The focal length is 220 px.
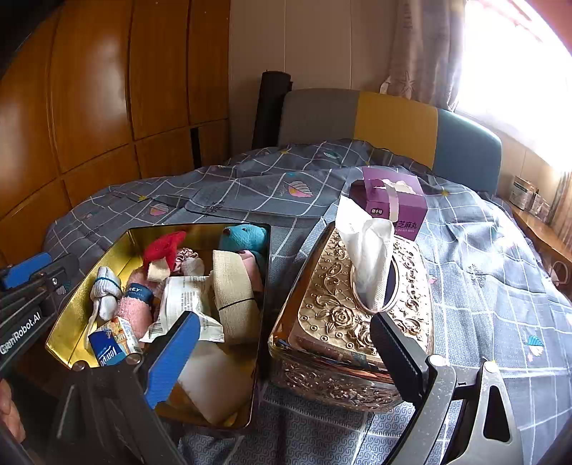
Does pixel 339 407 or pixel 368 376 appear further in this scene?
pixel 339 407

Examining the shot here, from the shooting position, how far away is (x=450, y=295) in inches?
11.16

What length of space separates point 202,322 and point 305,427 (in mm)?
145

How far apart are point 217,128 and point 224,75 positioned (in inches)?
16.38

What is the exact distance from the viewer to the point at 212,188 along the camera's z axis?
0.535 m

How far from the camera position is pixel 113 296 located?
0.240m

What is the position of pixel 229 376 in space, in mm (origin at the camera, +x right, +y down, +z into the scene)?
(-51, 118, 177)

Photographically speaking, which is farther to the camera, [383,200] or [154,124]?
[154,124]

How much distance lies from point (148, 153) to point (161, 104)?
0.891 feet

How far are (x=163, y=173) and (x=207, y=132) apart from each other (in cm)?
39.2

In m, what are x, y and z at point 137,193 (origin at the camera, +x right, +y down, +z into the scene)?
(-0.511, -0.198, 0.623)

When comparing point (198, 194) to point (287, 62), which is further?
point (287, 62)

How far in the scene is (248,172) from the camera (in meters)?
0.647

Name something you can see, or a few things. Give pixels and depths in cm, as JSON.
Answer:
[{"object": "purple carton", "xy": [390, 200], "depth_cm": 24.5}, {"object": "beige bandage roll", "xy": [232, 286], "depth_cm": 23.6}, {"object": "pink rolled towel", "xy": [131, 308], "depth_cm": 20.9}, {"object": "padded headboard", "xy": [393, 125], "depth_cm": 77.5}, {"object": "ornate gold tissue box", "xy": [340, 315], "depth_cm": 13.9}, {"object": "teal bear", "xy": [243, 236], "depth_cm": 29.0}]

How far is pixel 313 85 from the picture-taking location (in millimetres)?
1016

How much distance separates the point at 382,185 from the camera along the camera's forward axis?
0.254 metres

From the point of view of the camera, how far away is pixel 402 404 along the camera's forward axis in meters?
0.163

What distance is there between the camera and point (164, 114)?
0.854 metres
